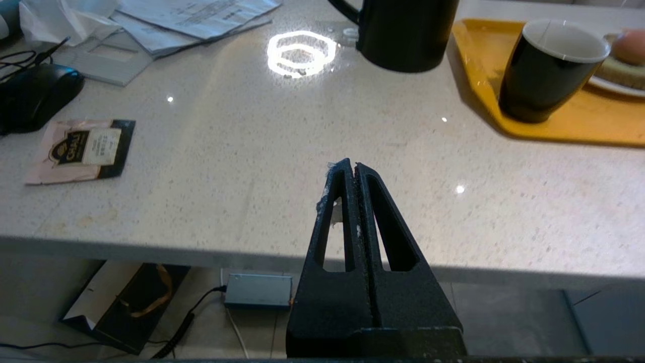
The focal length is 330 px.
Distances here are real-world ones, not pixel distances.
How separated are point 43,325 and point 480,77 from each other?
1.110 m

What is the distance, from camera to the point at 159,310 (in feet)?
3.526

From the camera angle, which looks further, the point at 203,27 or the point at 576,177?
the point at 203,27

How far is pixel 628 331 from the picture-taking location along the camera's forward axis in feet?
2.798

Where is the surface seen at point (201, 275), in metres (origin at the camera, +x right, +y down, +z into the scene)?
(-0.446, 0.334, 1.196)

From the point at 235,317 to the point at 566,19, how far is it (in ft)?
3.845

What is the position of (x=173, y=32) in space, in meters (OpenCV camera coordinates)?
(-0.235, -0.241, 0.509)

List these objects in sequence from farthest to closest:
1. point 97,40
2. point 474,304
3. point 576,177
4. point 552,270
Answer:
1. point 474,304
2. point 97,40
3. point 576,177
4. point 552,270

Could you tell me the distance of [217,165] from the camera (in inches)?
14.04

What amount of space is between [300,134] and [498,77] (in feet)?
1.034

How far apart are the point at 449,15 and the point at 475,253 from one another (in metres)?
0.326

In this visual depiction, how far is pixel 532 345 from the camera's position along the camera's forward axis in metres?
1.017

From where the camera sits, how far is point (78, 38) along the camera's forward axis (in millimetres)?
492

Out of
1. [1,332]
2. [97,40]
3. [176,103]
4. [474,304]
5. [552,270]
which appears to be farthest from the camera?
[474,304]

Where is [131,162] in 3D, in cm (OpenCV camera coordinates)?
(-21.1, -2.5, 35.7)

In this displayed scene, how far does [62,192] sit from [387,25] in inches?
17.27

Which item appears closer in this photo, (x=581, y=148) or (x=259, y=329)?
(x=581, y=148)

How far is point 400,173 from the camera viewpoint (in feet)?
1.172

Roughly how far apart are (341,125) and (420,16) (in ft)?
0.612

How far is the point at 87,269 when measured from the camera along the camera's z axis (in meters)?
0.936

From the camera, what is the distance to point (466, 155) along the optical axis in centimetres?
37.7

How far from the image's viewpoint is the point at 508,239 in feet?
1.016

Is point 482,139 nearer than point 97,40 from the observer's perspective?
Yes
